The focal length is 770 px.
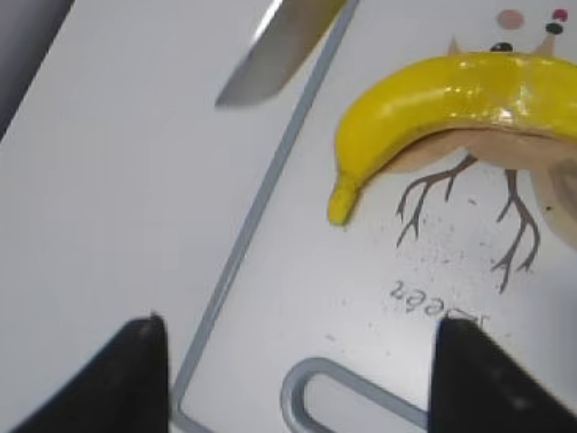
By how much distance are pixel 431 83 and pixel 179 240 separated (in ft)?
0.557

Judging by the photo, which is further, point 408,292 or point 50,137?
point 50,137

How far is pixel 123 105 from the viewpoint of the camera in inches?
18.40

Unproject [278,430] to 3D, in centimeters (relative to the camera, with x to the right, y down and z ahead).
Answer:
(-0.5, 10.7, 39.4)

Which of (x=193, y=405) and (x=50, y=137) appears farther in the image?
(x=50, y=137)

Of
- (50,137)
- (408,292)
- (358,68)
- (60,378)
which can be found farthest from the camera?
(50,137)

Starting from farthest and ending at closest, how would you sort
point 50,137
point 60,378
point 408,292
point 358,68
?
point 50,137 > point 60,378 > point 358,68 > point 408,292

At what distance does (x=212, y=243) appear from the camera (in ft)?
1.408

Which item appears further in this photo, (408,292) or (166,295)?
(166,295)

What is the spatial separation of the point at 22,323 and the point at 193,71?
0.603 feet

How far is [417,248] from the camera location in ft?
1.250

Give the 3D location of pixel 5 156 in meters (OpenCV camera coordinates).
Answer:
(-0.183, -0.039, 0.496)

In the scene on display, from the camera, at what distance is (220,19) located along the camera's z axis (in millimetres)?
452

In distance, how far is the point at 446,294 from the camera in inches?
14.68

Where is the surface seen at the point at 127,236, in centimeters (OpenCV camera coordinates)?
(-9.4, 1.1, 45.2)

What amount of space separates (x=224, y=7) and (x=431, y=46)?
130mm

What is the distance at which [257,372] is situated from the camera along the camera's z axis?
40.3cm

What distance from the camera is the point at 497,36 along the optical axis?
1.261 ft

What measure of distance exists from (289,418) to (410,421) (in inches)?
2.38

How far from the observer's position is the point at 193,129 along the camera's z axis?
0.446 meters

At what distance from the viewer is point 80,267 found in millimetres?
460

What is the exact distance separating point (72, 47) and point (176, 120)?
9.7cm

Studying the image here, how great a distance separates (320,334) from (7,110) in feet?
0.887
